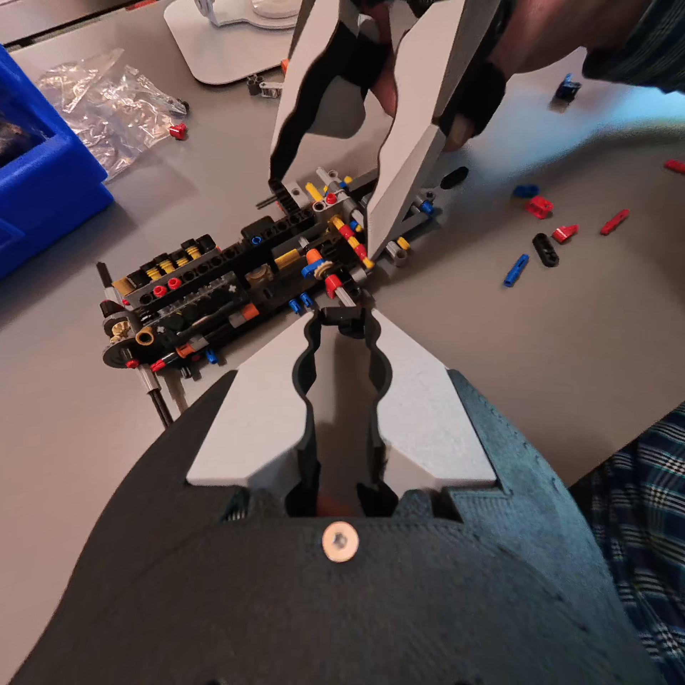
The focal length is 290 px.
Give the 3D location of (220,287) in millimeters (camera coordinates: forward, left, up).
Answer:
(147, 62, 28)

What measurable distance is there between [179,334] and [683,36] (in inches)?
11.88

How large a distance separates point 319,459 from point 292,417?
82 millimetres

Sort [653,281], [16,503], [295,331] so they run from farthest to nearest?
[653,281]
[16,503]
[295,331]

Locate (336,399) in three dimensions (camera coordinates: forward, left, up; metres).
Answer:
(0.158, 0.003, -0.032)

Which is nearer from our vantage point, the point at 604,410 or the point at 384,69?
the point at 604,410

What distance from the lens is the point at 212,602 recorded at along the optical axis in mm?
43

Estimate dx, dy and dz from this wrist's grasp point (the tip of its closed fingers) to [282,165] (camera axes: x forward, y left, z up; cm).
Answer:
(4.0, 4.0, 10.2)

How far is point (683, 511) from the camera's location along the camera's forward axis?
4.81 inches

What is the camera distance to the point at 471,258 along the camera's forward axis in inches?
7.28

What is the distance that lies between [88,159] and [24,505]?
19.8cm

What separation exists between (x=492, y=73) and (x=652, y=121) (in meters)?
0.19

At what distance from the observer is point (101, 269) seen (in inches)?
7.30

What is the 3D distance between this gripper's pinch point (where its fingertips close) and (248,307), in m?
0.05

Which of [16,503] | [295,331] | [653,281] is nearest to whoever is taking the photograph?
[295,331]

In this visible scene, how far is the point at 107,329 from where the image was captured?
152 millimetres

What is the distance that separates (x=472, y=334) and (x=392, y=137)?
0.359 ft

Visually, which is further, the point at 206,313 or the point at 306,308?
the point at 306,308

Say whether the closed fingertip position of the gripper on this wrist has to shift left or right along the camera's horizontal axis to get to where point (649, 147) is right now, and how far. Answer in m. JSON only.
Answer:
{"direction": "right", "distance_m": 0.223}

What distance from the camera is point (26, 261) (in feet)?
0.66

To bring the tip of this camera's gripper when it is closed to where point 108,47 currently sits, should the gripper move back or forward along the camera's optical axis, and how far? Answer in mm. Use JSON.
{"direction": "forward", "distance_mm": 140}

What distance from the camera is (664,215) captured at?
0.19 m

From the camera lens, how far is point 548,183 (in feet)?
0.66

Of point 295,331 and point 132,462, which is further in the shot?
point 132,462

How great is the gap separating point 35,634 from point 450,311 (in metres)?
0.25

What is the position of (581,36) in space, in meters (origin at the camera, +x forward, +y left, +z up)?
(0.157, -0.131, 0.167)

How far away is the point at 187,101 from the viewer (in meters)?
0.26
